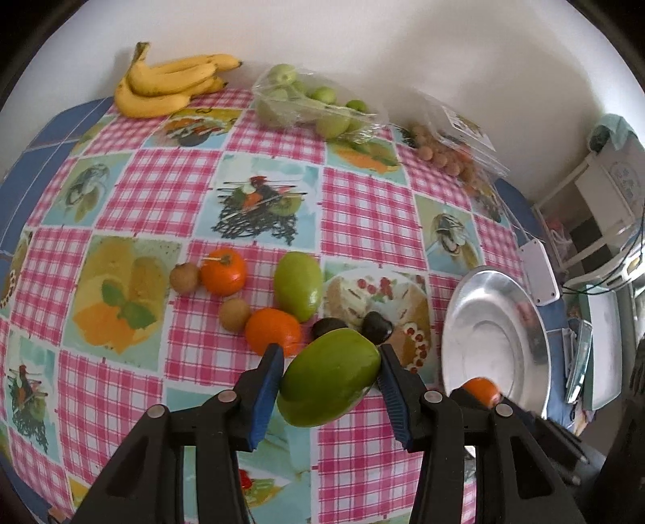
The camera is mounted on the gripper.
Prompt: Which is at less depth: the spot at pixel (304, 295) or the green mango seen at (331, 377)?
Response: The green mango seen at (331, 377)

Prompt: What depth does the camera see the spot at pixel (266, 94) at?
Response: About 23.0 cm

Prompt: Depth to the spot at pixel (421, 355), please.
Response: About 22.0 cm

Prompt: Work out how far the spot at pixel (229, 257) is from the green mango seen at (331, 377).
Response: About 11.9 cm

